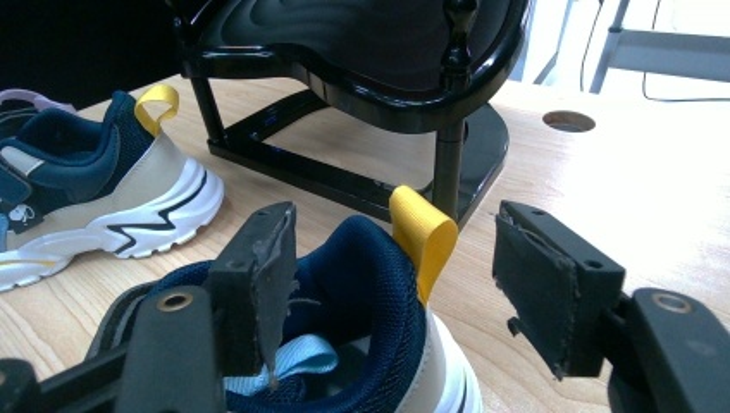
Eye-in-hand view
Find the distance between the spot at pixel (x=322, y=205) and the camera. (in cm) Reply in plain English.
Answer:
From the viewpoint of this photo, the spot at pixel (x=322, y=205) is 30.4 cm away.
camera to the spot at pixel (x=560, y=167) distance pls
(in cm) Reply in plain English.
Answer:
Relative to the camera, the spot at pixel (x=560, y=167) sits at a depth of 32.3 cm.
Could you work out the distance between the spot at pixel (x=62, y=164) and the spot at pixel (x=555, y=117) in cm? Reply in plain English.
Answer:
Between the spot at pixel (x=62, y=164) and the spot at pixel (x=555, y=117), the distance is 42.5 cm.
